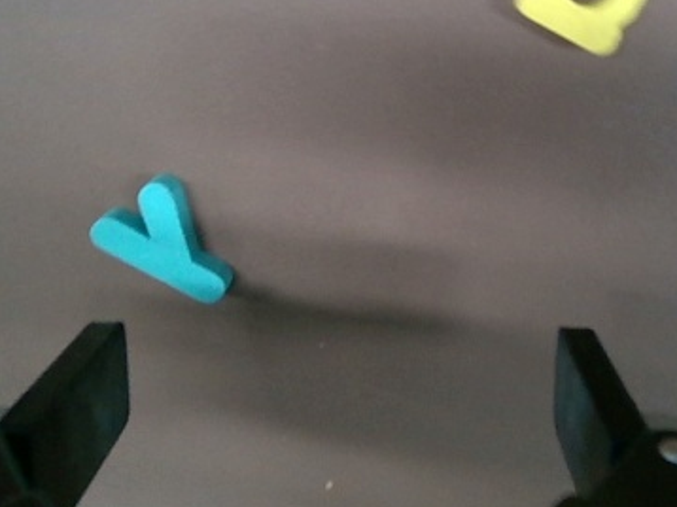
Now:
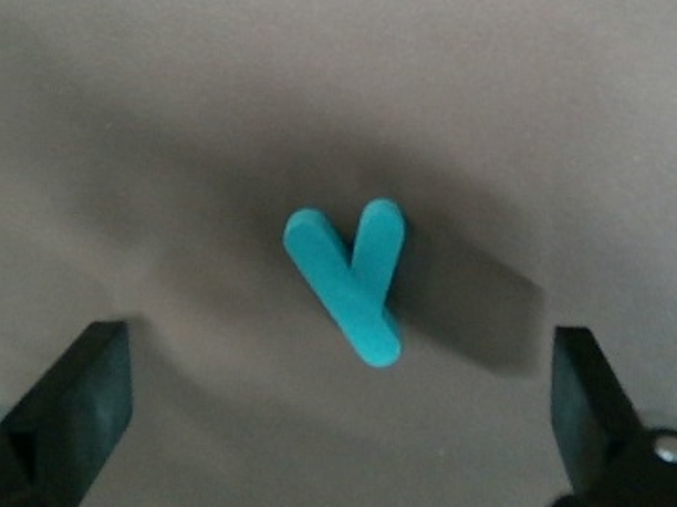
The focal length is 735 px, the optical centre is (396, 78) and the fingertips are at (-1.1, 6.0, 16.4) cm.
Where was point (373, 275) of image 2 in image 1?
[165, 232]
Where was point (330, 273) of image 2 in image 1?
[134, 248]
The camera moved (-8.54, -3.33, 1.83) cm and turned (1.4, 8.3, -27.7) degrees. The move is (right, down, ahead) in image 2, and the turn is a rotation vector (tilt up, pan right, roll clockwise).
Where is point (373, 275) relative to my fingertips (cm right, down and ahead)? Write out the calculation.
In image 1: (165, 232)
Lens distortion: small
Without the rotation = (165, 232) rotated by (-1.4, -8.3, 27.7) degrees = (-10, 100)
Disparity in x = -10 - 373 = -383 px
Pixels from centre = -10 - 396 = -406 px
Depth = (focal length * move right - pixels from centre * move ahead) / disparity = (735 * (-8.54) - (-406) * 1.83) / (-383) = (-6276.9 - (-742.98)) / (-383) = -5533.92 / (-383) = 14.4 cm
Right of the camera = (x - centre x) * depth / focal length = (373 - 396) * 14.4 / 735 = -0.5 cm
Down from the camera = (y - centre y) * depth / focal length = (275 - 78) * 14.4 / 735 = 3.9 cm
From the fingertips = (right, down, depth) - fingertips = (-0.5, 3.9, 14.4) - (-1.1, 6.0, 16.4) = (0.6, -2.1, -2.0) cm
Between the fingers? no
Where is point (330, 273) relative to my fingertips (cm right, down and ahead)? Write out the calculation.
In image 1: (134, 248)
Lens distortion: small
Without the rotation = (134, 248) rotated by (-1.4, -8.3, 27.7) degrees = (-50, 100)
Disparity in x = -50 - 330 = -380 px
Pixels from centre = -50 - 396 = -446 px
Depth = (focal length * move right - pixels from centre * move ahead) / disparity = (735 * (-8.54) - (-446) * 1.83) / (-380) = (-6276.9 - (-816.18)) / (-380) = -5460.72 / (-380) = 14.4 cm
Right of the camera = (x - centre x) * depth / focal length = (330 - 396) * 14.4 / 735 = -1.3 cm
Down from the camera = (y - centre y) * depth / focal length = (273 - 78) * 14.4 / 735 = 3.8 cm
From the fingertips = (right, down, depth) - fingertips = (-1.3, 3.8, 14.4) - (-1.1, 6.0, 16.4) = (-0.2, -2.2, -2.0) cm
Between the fingers? no
